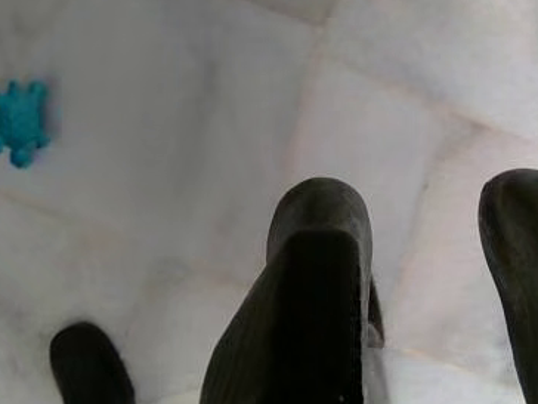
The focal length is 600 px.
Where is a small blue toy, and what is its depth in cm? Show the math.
Pixel: (16, 122)
Opposite edges: (14, 80), (14, 166)
Apparent size = 166 - 80 = 86 px
True size ≈ 9.2 cm
Depth = focal length × true size / apparent size = 600 × 9.2 / 86 = 64.2 cm
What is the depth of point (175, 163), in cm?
64.7
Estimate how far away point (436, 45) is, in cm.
64.4
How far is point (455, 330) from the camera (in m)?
0.634
